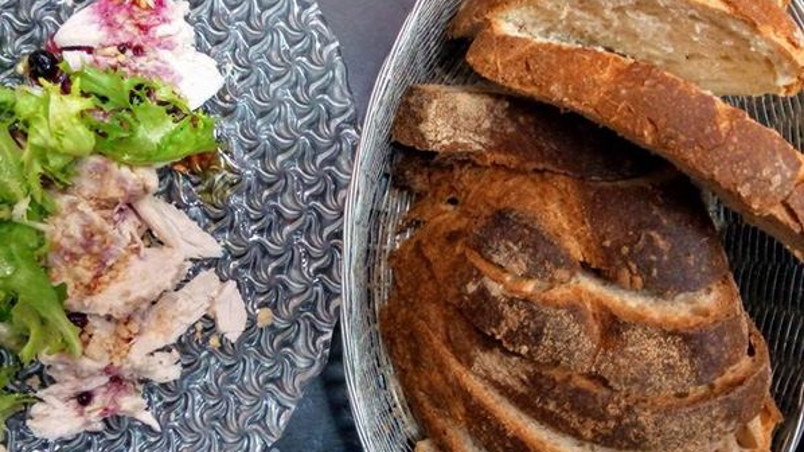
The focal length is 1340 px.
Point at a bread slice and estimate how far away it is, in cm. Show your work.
Pixel: (511, 133)
Opposite edges: (398, 109), (662, 163)
Apparent span = √((662 − 398)² + (163 − 109)²) = 269 px
Real span ≈ 11.5 cm
Distance = focal length × real span ÷ apparent span = 1340 × 11.5 ÷ 269 = 57.3 cm
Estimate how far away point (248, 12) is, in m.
0.594
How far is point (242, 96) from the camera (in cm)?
59.8
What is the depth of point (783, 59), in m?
0.545
